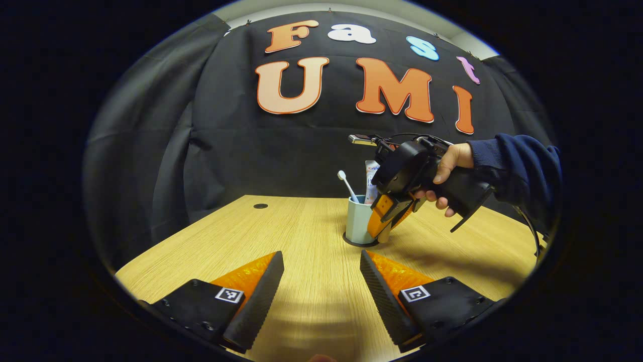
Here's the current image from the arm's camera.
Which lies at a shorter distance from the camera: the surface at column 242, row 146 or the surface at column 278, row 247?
The surface at column 278, row 247
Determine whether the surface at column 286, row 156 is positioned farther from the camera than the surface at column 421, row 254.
Yes
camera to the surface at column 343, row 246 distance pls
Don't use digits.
Fourteen inches
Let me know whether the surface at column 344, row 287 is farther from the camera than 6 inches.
Yes
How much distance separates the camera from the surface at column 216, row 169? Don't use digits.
Twenty-six inches
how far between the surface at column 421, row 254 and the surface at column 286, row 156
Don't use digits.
Twenty-four inches
